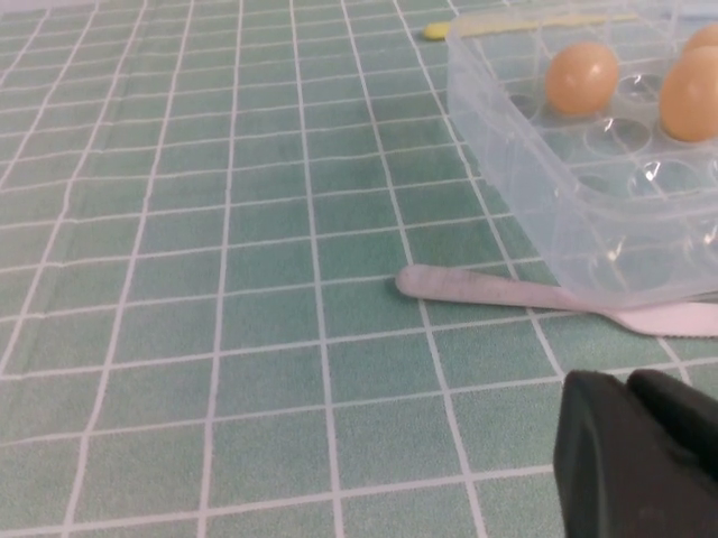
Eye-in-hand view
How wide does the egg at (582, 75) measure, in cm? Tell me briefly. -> The real-world width of the egg at (582, 75) is close to 4.3 centimeters.
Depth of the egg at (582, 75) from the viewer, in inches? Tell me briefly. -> From the lens, the egg at (582, 75) is about 16.4 inches away.
